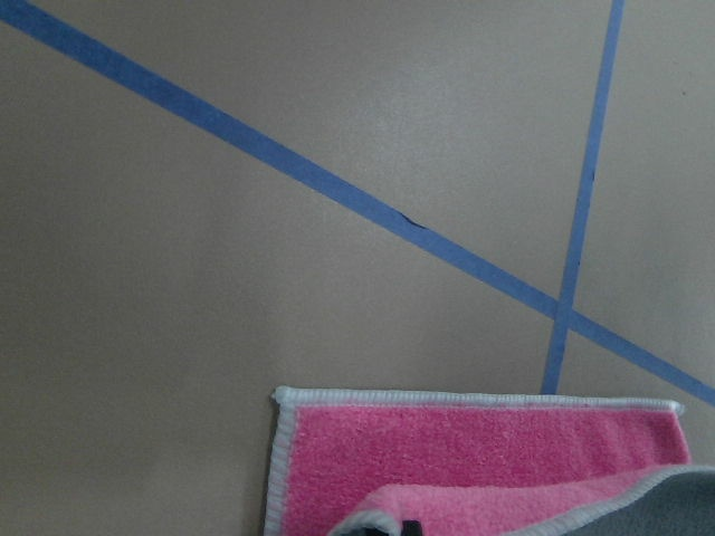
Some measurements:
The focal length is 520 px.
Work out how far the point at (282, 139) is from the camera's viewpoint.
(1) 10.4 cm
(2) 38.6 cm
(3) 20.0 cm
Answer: 3
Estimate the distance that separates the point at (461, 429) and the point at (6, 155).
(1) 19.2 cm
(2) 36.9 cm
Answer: 1
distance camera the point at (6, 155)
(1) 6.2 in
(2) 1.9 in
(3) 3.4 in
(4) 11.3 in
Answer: 1
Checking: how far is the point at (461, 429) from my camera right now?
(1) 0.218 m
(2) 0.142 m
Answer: 1
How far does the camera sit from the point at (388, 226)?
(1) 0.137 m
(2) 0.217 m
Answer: 2
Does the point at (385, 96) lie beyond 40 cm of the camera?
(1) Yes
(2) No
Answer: 2
